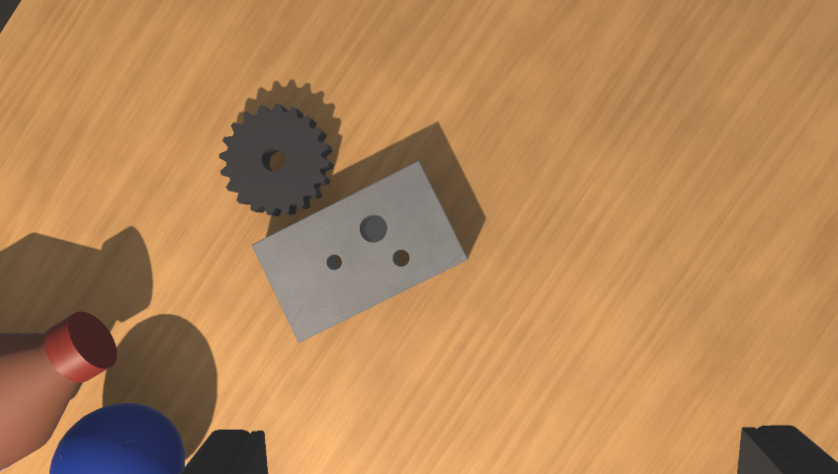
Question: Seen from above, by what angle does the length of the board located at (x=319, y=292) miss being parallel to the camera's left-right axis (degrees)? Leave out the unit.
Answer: 26

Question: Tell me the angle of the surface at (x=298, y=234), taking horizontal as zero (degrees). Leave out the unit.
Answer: 0

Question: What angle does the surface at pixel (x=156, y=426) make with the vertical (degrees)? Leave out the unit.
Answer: 7

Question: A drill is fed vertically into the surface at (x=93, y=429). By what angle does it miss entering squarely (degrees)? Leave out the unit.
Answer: 52

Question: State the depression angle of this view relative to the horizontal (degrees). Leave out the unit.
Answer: 86

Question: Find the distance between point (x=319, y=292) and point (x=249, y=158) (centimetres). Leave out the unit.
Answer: 7

